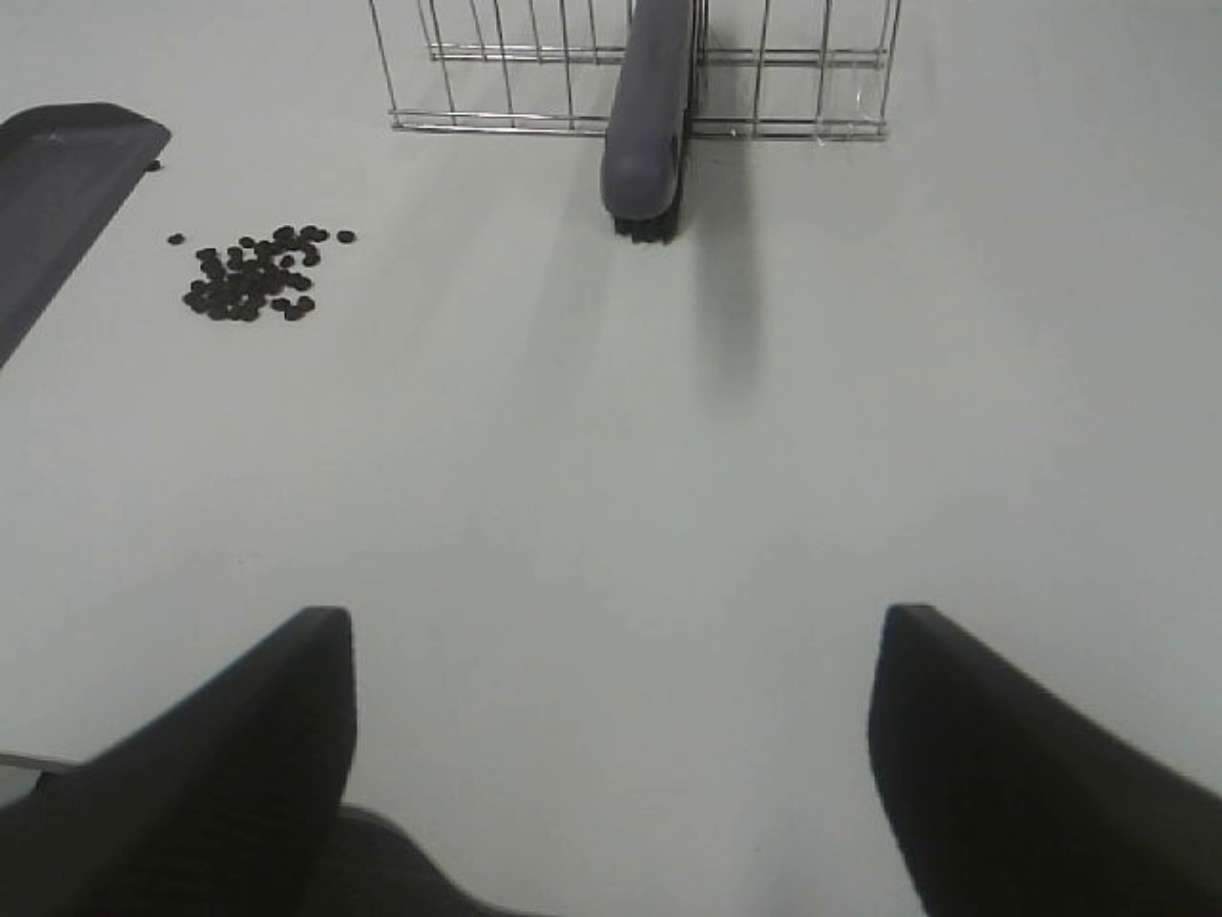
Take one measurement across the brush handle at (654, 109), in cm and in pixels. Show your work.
True span ≈ 2.7 cm
Opposite edges: (613, 104), (683, 113)
Span in the image = √((683 - 613)² + (113 - 104)²) = 71 px
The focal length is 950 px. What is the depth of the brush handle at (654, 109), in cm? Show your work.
Depth = focal length · true span / span in the image = 950 · 2.7 / 71 = 36.1 cm
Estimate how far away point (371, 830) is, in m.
0.333
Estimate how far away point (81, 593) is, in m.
0.399
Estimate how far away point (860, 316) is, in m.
0.472
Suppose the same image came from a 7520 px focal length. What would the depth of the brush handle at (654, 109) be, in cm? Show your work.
Depth = focal length · true span / span in the image = 7520 · 2.7 / 71 = 286.0 cm
